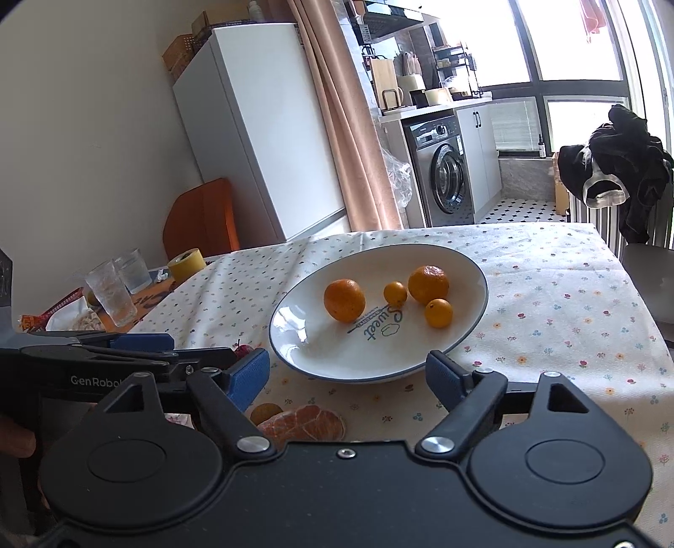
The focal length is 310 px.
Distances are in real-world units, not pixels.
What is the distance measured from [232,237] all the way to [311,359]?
3.123 feet

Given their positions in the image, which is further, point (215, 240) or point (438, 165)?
point (438, 165)

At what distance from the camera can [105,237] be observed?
3.484 feet

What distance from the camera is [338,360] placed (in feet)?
0.900

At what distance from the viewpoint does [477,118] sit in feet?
6.619

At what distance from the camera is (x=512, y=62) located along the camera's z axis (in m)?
1.859

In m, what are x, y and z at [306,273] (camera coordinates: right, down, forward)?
(-0.056, -0.007, 0.450)

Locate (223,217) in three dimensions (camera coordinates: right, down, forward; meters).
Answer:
(-0.467, -0.230, 1.114)

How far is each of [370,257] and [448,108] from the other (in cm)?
185.9

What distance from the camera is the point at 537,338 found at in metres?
0.223

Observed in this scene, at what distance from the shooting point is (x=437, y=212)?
5.769ft

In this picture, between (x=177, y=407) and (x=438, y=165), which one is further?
(x=438, y=165)

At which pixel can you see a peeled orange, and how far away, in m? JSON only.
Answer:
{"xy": [301, 424], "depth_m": 0.200}

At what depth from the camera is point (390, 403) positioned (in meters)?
0.221

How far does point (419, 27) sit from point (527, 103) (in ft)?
3.798

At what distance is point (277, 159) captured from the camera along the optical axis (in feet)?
3.444

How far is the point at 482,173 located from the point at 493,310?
222.4 centimetres

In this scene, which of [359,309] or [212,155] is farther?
[212,155]
